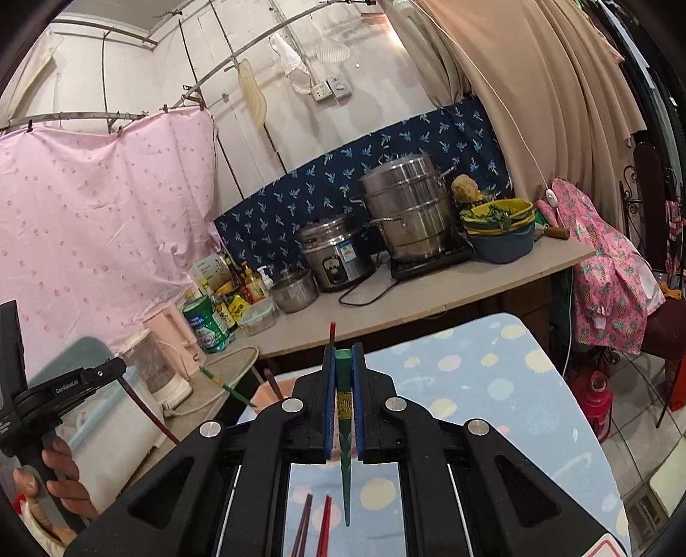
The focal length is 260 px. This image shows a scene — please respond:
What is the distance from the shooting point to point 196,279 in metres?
1.14

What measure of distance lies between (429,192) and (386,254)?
504 millimetres

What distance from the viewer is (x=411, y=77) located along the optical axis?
0.95 meters

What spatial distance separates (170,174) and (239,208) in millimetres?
411

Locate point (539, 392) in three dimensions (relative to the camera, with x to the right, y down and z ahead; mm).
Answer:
(301, 162, 307)

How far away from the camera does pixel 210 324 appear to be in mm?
913

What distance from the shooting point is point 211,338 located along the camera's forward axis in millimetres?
914

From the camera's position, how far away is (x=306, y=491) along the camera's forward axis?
0.33 m

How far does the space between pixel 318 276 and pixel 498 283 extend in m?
0.65

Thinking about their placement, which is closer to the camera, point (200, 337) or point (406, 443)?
point (406, 443)

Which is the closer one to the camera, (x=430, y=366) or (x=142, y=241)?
(x=430, y=366)

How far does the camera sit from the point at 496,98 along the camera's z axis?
2.371 feet

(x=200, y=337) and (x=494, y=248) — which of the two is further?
(x=200, y=337)

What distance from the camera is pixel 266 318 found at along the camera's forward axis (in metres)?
0.94

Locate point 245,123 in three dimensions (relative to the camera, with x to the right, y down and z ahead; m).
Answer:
(-0.531, -0.878, 1.145)

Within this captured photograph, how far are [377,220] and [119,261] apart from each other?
0.93 metres

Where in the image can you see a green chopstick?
[344,471]

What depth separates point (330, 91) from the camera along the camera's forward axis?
100.9 cm
